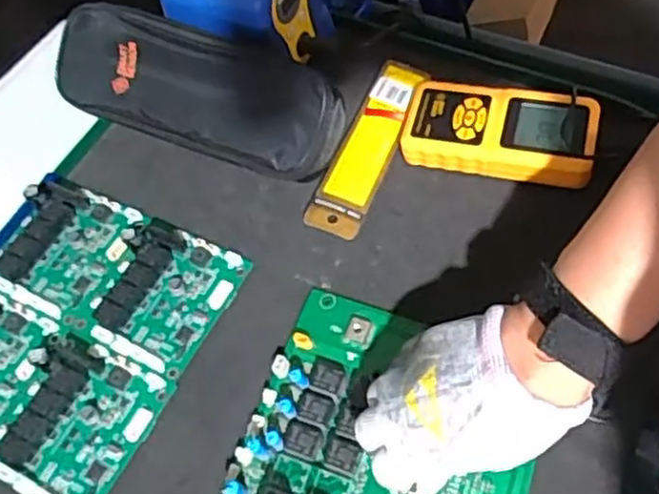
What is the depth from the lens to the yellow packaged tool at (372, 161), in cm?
56.0
